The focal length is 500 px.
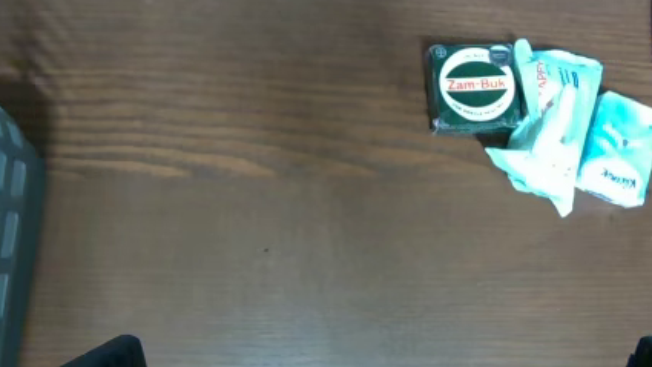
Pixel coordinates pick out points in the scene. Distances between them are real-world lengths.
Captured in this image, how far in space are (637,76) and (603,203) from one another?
112mm

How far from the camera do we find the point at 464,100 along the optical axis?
351 millimetres

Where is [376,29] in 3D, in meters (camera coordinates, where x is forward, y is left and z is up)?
(0.388, -0.041, 0.120)

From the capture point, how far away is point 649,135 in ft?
1.119

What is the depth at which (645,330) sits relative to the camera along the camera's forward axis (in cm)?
34.5

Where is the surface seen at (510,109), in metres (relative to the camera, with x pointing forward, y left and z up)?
(0.349, -0.134, 0.054)

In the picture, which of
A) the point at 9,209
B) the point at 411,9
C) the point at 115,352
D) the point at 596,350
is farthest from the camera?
the point at 411,9

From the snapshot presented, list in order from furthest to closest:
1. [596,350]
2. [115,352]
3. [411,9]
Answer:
1. [411,9]
2. [596,350]
3. [115,352]

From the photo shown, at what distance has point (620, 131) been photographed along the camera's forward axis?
0.340 m

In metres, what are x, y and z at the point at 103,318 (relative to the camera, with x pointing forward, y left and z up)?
(0.354, 0.149, -0.092)

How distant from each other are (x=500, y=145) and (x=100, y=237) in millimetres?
297

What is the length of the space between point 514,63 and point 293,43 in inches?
6.56

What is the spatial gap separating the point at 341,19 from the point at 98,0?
182 millimetres

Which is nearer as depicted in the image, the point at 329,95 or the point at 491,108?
the point at 491,108

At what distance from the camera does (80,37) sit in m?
0.390

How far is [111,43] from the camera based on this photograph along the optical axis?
38.9 cm

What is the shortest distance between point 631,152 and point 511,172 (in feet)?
0.298

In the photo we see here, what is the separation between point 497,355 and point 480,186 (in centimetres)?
12.3

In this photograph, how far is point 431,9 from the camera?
0.391 metres

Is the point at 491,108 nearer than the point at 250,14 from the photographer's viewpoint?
Yes

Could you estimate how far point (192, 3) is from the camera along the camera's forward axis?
1.292 ft

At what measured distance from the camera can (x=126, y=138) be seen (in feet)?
1.233
